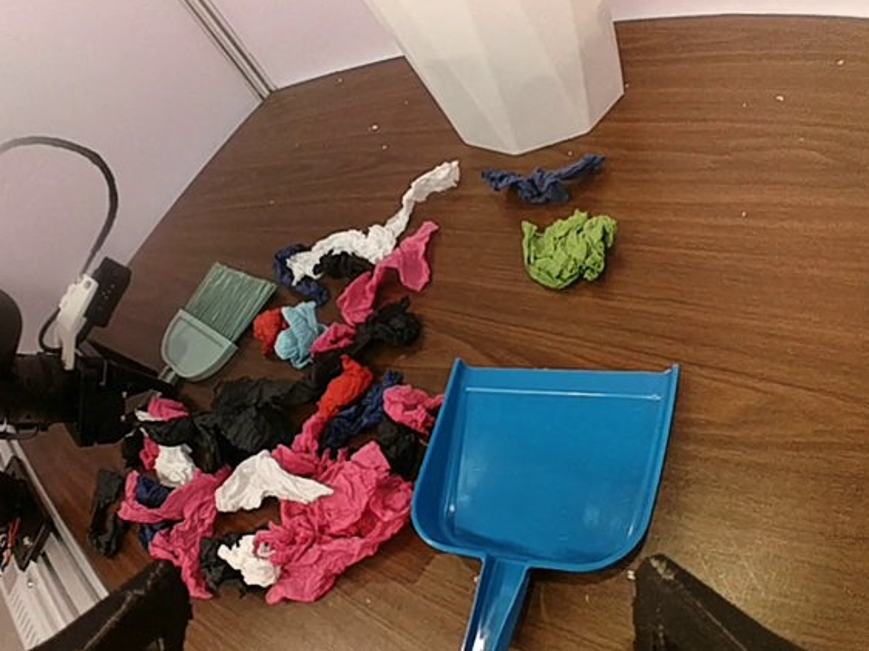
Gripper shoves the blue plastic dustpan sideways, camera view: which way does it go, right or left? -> right
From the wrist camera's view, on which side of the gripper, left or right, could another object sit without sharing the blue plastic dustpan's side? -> left
